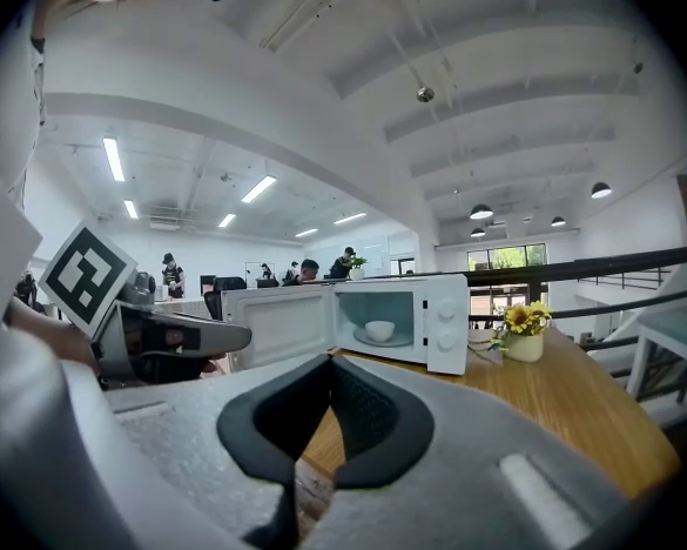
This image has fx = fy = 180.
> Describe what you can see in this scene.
A white microwave stands open on a wooden surface with a white bowl inside, and a pot of yellow flowers sits to its right. A gripper with black fingers fills the foreground, and another gripper-like device with a black-and-white square marker is on the left. Several people are in the background of a large white room.
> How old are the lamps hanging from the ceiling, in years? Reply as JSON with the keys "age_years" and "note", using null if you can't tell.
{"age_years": null, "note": "The age of the lamps can't be told from the photo."}
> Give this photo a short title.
Open microwave with a bowl inside
> Say whether the spot at (x=237, y=235) is located less than 8 m from the camera that shot this. Yes or no?
yes
